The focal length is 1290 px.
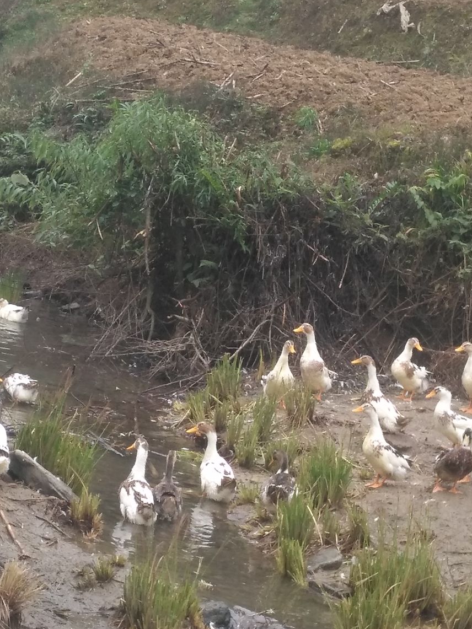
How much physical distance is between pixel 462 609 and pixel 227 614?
1.34 m

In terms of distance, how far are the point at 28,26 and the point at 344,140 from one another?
11.7 metres

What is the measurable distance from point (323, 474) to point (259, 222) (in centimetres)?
455

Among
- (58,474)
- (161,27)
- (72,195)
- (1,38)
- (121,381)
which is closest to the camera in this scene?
(58,474)

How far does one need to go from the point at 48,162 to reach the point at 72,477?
28.6ft

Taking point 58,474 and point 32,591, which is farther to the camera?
point 58,474

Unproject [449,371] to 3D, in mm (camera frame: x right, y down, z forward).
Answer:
(2062, 547, 12696)

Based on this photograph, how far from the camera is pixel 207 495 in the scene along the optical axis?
9714 millimetres

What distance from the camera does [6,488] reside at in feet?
28.3

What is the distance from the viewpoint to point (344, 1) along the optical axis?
21.2m

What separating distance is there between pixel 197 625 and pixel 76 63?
1366 cm

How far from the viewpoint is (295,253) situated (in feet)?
44.0

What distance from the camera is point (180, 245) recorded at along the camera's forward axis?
44.3 ft

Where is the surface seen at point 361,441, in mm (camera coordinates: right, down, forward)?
(1028, 1037, 10701)

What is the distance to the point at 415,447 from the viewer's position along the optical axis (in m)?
10.9

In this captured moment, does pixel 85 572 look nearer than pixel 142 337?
Yes

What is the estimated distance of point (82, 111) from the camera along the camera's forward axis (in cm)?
1757

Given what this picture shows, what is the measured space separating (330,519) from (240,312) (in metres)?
4.74

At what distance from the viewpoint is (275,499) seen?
9336 millimetres

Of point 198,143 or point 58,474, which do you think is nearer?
point 58,474

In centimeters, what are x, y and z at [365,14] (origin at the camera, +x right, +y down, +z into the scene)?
(207, -480, 2065)

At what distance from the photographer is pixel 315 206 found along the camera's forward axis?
13.3 m

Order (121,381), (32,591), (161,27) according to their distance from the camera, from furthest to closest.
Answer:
1. (161,27)
2. (121,381)
3. (32,591)
